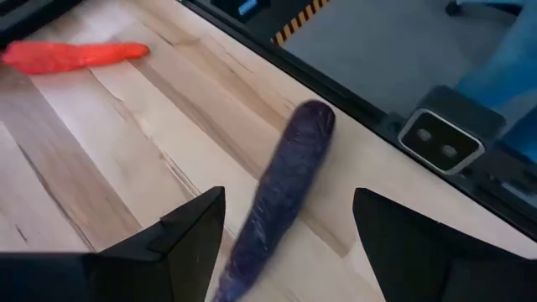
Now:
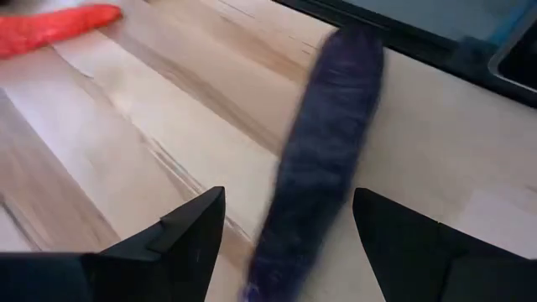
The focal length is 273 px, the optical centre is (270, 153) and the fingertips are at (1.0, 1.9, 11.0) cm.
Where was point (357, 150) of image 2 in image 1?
[306, 187]
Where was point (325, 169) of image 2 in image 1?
[285, 196]
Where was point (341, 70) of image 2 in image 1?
[303, 133]
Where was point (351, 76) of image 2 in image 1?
[309, 138]
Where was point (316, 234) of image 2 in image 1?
[275, 241]
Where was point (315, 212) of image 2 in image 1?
[276, 224]
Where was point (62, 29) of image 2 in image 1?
[100, 58]
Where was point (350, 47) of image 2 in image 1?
[310, 118]
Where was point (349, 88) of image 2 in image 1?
[306, 146]
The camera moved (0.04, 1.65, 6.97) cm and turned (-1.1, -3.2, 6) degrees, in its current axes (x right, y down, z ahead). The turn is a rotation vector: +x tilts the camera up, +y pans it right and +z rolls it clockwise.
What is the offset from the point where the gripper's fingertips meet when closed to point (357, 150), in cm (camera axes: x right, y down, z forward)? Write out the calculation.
In image 1: (306, 187)
Lens distortion: small
With the camera's turn undone = (306, 187) rotated by (1.1, 3.2, -6) degrees = (325, 177)
Parallax in x = 325 - 357 = -32 px
Pixels from centre = 325 - 270 = 55 px
Depth = (focal length * move right - pixels from centre * move ahead) / parallax = (273 * 0.04 - 55 * 6.97) / (-32) = (10.92 - 383.35) / (-32) = -372.43 / (-32) = 11.6 cm
Right of the camera = (x - centre x) * depth / focal length = (357 - 270) * 11.6 / 273 = 3.7 cm
Down from the camera = (y - centre y) * depth / focal length = (150 - 153) * 11.6 / 273 = -0.1 cm
From the fingertips = (right, down, depth) - fingertips = (3.7, -0.1, 11.6) - (1.0, 1.9, 11.0) = (2.7, -2.0, 0.6) cm
If I closed now, would that point be between the fingertips? maybe
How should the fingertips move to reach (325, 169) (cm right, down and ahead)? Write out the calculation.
In image 1: (285, 196)
Lens distortion: small
With the camera's turn undone = (285, 196) rotated by (1.1, 3.2, -6) degrees = (304, 188)
Parallax in x = 304 - 325 = -21 px
Pixels from centre = 304 - 270 = 34 px
Depth = (focal length * move right - pixels from centre * move ahead) / parallax = (273 * 0.04 - 34 * 6.97) / (-21) = (10.92 - 236.98) / (-21) = -226.06 / (-21) = 10.8 cm
Right of the camera = (x - centre x) * depth / focal length = (325 - 270) * 10.8 / 273 = 2.2 cm
Down from the camera = (y - centre y) * depth / focal length = (169 - 153) * 10.8 / 273 = 0.6 cm
From the fingertips = (right, down, depth) - fingertips = (2.2, 0.6, 10.8) - (1.0, 1.9, 11.0) = (1.2, -1.3, -0.2) cm
If I closed now, would that point be between the fingertips? maybe
